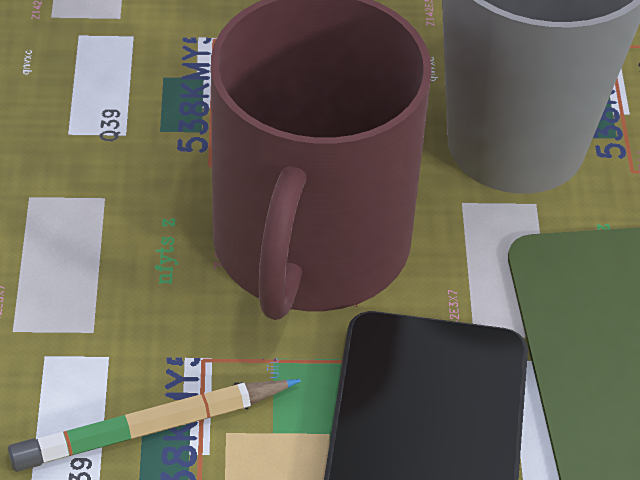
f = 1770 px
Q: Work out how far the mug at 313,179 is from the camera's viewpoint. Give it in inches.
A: 26.0
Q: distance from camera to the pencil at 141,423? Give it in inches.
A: 26.4
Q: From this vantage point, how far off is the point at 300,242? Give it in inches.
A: 27.1
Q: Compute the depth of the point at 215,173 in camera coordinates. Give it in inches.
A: 27.6
